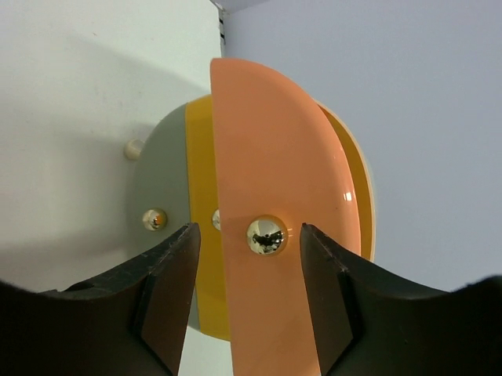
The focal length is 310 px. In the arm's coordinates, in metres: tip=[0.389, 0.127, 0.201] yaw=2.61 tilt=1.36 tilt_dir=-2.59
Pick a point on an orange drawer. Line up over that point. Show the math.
Orange drawer: at (274, 157)
Spot straight below the gripper: (12, 236)
Gap right in the picture ~ 0.011 m
Gap up in the picture ~ 0.038 m
Picture right, in the arm's axes = (cos(yaw), sin(yaw)) = (cos(2.61), sin(2.61)) = (-0.862, 0.507)
Picture up, in the arm's axes = (-sin(yaw), cos(yaw)) = (-0.507, -0.862)
Move = gap right * picture right + gap up * picture up = 0.011 * (-0.862, 0.507) + 0.038 * (-0.507, -0.862) = (-0.029, -0.027) m
Target = tip + move = (0.389, 0.127) + (-0.029, -0.027) = (0.360, 0.100) m
Length of the move = sqrt((-0.029)**2 + (-0.027)**2) = 0.040 m
Lined up already (within 0.02 m)? 0.040 >= 0.02, so no
